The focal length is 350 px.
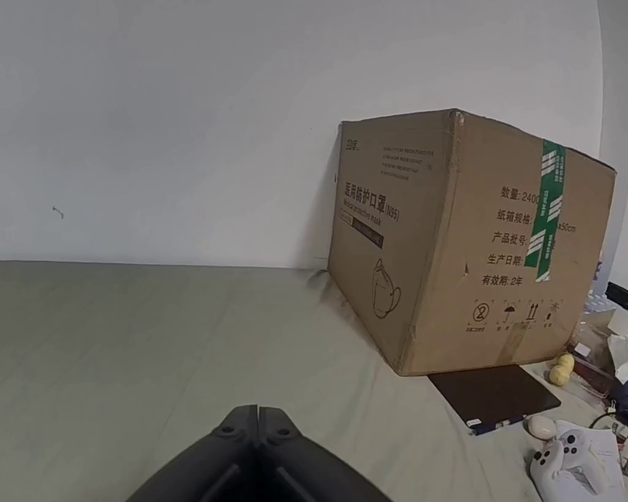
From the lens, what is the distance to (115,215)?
985 mm

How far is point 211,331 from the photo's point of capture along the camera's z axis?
704mm

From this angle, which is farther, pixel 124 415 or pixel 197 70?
pixel 197 70

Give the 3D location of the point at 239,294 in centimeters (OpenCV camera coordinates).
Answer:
(-19.8, 11.5, 90.9)

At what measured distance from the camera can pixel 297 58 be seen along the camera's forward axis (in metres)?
0.983

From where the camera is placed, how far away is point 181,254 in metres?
1.078

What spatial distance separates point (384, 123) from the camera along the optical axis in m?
0.776

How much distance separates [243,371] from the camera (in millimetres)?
588

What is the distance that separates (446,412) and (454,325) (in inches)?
6.56

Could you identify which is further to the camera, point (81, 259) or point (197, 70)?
point (81, 259)

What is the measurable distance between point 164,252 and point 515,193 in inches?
39.07

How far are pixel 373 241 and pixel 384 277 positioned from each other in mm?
107

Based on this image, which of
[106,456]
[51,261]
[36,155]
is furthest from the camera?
[51,261]

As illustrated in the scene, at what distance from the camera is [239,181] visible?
1.058m

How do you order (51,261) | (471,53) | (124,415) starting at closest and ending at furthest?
(124,415) < (51,261) < (471,53)

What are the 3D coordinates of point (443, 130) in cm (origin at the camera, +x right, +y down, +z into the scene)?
(22.3, -20.2, 54.8)

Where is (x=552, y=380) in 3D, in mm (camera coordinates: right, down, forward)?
(559, 281, 654)

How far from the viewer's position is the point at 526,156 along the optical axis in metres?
0.564

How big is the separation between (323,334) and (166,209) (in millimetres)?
636

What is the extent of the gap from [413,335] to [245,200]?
2.242 ft

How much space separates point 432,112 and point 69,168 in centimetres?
103.4

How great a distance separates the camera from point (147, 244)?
1039 millimetres
